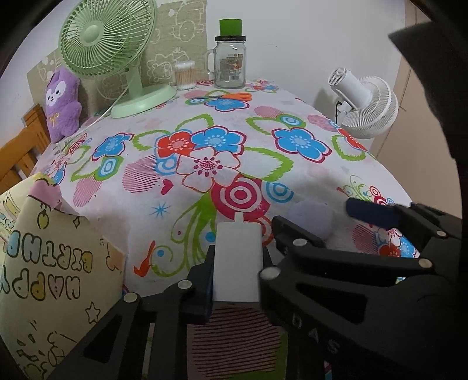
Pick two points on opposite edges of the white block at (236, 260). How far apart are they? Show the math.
True span ≈ 2.4 cm
Endpoints: (214, 259), (263, 262)
Span in pixels = √((263 − 214)² + (262 − 259)²) = 49 px
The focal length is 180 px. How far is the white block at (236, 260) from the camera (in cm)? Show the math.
Depth = focal length × true span / span in pixels = 180 × 2.4 / 49 = 8.8 cm
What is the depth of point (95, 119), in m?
0.324
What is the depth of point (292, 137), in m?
0.229
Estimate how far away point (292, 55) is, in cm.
43.8
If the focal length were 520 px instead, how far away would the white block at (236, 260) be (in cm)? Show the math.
Depth = focal length × true span / span in pixels = 520 × 2.4 / 49 = 25.5 cm
